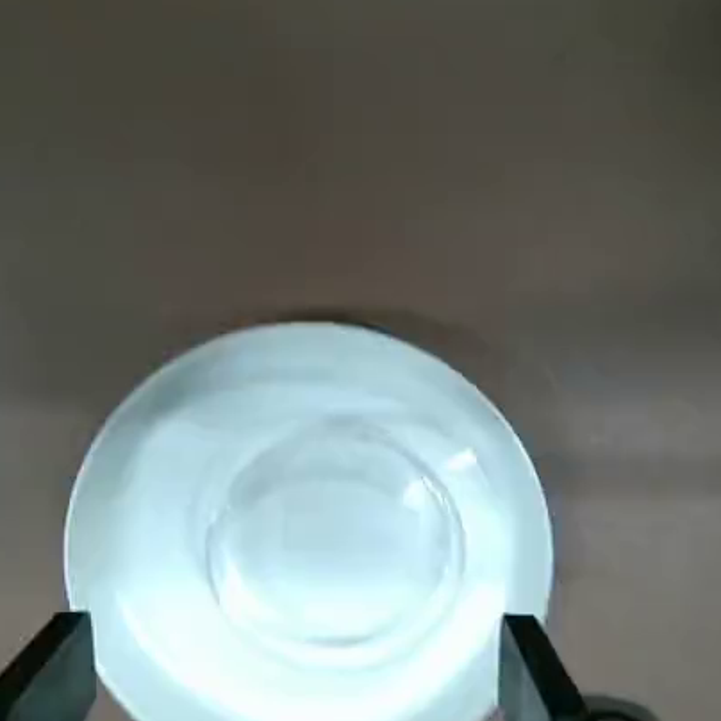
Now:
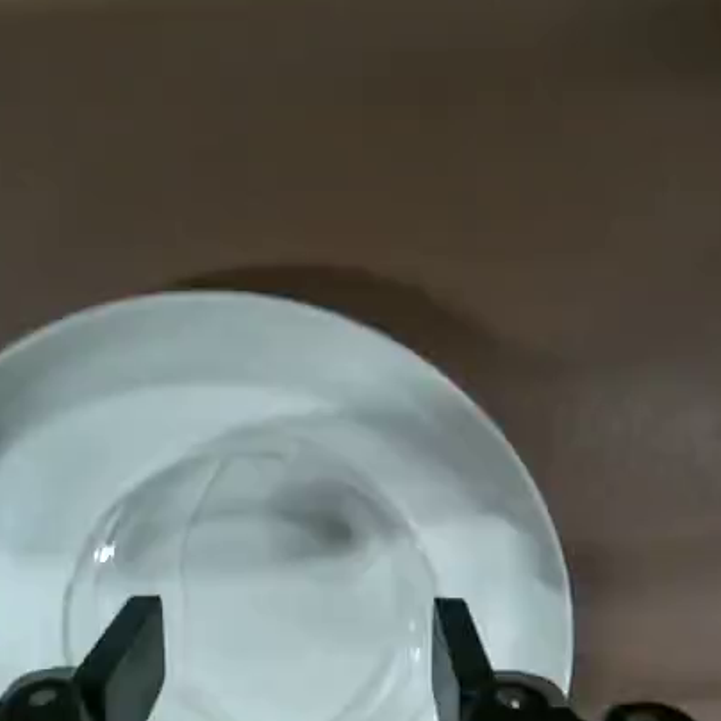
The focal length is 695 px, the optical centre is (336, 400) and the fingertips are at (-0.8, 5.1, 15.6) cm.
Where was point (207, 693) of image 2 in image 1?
[290, 601]
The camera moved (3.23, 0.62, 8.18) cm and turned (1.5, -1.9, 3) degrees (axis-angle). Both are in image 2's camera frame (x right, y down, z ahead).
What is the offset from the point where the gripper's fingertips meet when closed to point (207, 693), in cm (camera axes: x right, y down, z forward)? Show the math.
Same point in image 1: (290, 601)
Lens distortion: small
Corrected for the turn = (290, 601) rotated by (-1.5, 1.9, -3) degrees = (324, 622)
Shift in x = 324 − 207 = 117 px
Pixels from centre = 324 − 336 = -12 px
Depth = (focal length × move right − pixels from centre × move ahead) / shift = (695 × 3.23 − (-12) × 8.18) / 117 = (2244.85 − (-98.16)) / 117 = 2343.01 / 117 = 20.0 cm
Right of the camera = (x − centre x) × depth / focal length = (207 − 336) × 20.0 / 695 = -3.7 cm
Down from the camera = (y − centre y) × depth / focal length = (693 − 400) × 20.0 / 695 = 8.4 cm
From the fingertips = (right, down, depth) − fingertips = (-3.7, 8.4, 20.0) − (-0.8, 5.1, 15.6) = (-2.9, 3.3, 4.4) cm
Is that point where the fingertips would close? no
